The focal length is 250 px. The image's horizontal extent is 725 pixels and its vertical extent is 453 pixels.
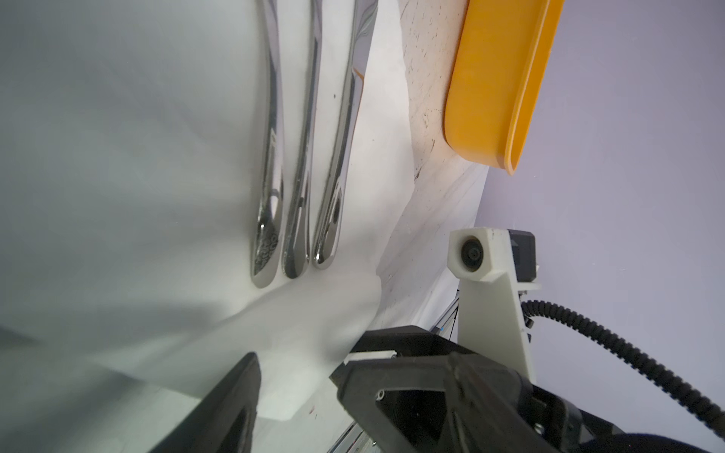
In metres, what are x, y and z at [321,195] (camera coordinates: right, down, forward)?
(-0.018, -0.014, 0.135)

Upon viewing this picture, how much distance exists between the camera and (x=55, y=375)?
6.7 cm

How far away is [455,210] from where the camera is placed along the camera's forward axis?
40.3 cm

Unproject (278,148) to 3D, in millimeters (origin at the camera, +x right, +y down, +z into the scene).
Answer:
(-32, -29, 106)

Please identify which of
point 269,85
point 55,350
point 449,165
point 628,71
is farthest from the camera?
point 628,71

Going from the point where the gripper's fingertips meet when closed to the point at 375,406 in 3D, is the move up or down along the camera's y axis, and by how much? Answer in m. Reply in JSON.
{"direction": "down", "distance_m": 0.022}

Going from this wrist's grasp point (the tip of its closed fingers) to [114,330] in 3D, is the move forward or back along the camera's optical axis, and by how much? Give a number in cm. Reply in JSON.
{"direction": "back", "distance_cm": 1.9}

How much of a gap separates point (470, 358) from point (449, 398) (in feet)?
0.145

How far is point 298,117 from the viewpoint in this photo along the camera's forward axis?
0.110 m

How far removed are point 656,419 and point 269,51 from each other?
2.743ft

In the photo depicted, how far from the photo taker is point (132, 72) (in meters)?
0.065

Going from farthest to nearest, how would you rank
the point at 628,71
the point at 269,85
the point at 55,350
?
the point at 628,71, the point at 269,85, the point at 55,350

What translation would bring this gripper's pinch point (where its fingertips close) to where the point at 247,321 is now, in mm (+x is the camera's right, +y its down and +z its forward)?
(-47, -11, 18)

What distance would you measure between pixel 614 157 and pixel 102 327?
29.21 inches

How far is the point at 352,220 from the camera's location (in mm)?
163

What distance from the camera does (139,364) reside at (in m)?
0.083

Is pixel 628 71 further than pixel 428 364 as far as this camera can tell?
Yes

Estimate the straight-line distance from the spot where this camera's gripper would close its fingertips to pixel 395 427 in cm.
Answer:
3.9

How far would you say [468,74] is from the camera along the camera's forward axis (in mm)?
234

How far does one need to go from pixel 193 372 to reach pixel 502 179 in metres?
0.674

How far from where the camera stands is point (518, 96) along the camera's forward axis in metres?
0.207

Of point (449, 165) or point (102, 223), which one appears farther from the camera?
point (449, 165)

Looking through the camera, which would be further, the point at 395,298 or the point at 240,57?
the point at 395,298

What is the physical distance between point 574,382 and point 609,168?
43.2 centimetres

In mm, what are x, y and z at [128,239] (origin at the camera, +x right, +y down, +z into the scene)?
(-65, 4, 73)

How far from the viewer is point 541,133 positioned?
564mm

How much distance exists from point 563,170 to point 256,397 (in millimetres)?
684
